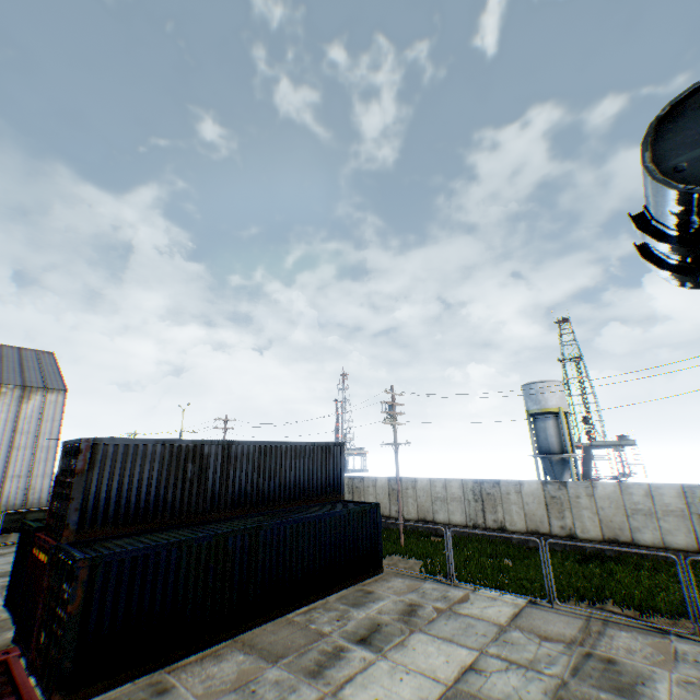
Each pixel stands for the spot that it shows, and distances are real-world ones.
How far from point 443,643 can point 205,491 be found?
9.49m

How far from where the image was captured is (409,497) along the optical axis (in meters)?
25.9

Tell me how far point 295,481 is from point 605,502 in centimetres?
1625

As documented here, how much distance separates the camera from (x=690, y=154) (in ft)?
7.17

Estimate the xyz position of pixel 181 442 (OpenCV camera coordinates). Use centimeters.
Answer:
(-639, 350, 1324)

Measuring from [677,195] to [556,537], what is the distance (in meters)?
22.8

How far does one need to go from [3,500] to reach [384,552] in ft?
91.0

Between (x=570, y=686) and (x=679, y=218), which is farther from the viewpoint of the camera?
(x=570, y=686)

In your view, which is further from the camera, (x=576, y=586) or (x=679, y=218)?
(x=576, y=586)

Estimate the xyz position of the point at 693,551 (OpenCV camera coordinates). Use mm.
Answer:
(15771, 9252, 16047)

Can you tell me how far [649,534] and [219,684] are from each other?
19.8 metres

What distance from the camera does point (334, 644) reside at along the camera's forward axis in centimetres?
1018

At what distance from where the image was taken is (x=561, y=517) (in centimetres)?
1959

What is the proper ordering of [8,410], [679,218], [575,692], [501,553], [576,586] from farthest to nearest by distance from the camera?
[8,410] → [501,553] → [576,586] → [575,692] → [679,218]

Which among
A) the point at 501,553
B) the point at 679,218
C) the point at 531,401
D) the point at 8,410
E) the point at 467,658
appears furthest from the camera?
the point at 531,401

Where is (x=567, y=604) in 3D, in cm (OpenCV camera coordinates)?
(804, 942, 1296)

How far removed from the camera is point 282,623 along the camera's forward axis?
37.8 ft

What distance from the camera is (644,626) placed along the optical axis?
1085cm

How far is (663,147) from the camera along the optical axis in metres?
2.29

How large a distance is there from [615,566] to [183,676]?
1700 centimetres

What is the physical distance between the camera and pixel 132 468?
1191 centimetres

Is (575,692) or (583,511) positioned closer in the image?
(575,692)

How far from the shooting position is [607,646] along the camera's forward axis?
32.0ft
